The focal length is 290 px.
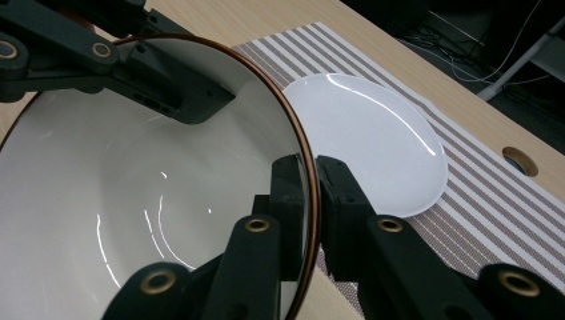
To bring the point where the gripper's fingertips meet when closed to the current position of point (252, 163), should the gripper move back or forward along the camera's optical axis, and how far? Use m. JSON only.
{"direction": "forward", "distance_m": 0.026}

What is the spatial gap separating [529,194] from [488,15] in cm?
203.9

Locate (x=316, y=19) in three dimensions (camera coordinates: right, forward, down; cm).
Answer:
(5.9, 49.1, -23.9)

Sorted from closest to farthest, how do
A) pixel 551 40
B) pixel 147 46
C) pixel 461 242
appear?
1. pixel 147 46
2. pixel 461 242
3. pixel 551 40

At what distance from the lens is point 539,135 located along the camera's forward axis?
63.15 inches

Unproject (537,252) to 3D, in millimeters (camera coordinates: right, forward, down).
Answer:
(264, 297, 96)

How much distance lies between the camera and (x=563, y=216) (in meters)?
0.339

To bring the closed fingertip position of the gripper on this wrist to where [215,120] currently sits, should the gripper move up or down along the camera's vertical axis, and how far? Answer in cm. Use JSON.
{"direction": "up", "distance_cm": 2.5}

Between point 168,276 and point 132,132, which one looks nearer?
point 168,276

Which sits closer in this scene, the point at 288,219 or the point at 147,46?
the point at 288,219

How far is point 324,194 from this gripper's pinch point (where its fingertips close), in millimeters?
30

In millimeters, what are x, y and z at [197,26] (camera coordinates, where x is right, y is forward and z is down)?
(-117, 401, -186)

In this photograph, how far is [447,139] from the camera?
14.81 inches

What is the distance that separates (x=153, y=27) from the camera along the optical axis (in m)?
0.111

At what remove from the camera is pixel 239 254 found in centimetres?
5.8

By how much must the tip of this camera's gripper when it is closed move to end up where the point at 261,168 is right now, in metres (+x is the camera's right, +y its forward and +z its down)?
(-0.018, 0.023, -0.002)

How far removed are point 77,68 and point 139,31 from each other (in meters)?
0.033

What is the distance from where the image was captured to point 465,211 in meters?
0.309

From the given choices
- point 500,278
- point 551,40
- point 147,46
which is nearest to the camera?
point 500,278

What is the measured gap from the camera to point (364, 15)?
1628 millimetres

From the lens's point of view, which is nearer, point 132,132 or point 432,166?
point 132,132

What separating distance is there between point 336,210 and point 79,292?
0.117 m

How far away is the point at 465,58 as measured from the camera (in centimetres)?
192.6

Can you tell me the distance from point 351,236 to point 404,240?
1.4 cm

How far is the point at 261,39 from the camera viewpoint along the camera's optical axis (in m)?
0.416

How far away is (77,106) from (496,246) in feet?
1.196

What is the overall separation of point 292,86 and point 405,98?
0.177 metres
